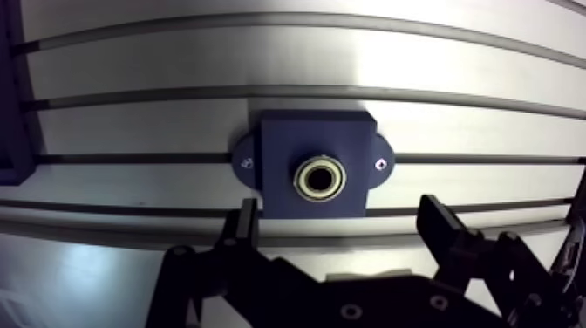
The straight-line distance between the blue housing at pixel (288, 140) and the bearing at pixel (320, 177) is 3.3 cm.
The nearer to the camera, of the blue housing at pixel (288, 140) and point (404, 228), is the blue housing at pixel (288, 140).
The distance between the lens and the bearing at pixel (320, 177) is 22.2 cm.
